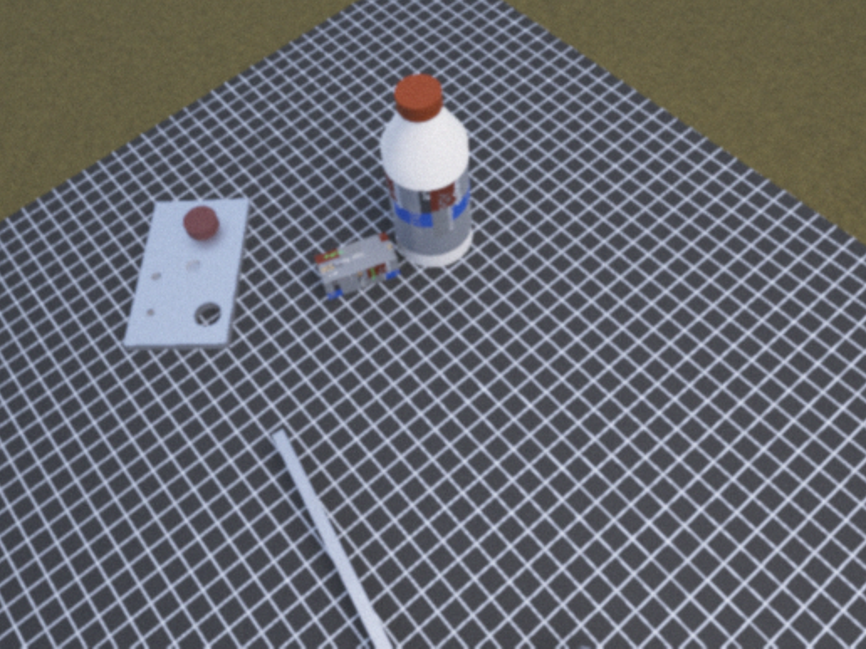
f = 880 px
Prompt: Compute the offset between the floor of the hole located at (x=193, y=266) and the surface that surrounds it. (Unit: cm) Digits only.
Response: 0.4

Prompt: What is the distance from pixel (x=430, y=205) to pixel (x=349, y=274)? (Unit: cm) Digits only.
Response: 8.5

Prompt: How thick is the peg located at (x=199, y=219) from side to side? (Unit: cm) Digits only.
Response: 2.7

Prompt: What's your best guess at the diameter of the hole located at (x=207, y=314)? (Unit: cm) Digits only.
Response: 2.1

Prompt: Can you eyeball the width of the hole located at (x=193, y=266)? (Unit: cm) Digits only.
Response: 1.2

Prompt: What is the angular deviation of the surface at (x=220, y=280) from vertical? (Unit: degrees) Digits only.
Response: 90

